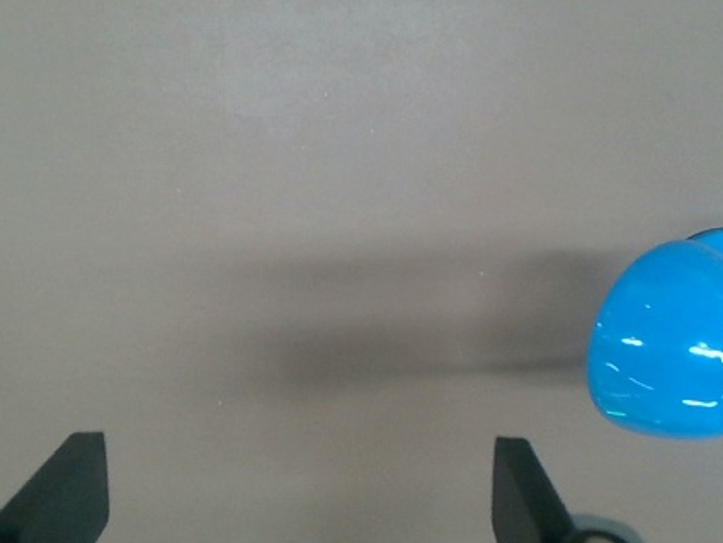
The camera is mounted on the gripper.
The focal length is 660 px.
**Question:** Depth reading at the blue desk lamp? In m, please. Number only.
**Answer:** 0.336

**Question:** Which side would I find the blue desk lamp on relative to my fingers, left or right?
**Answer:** right

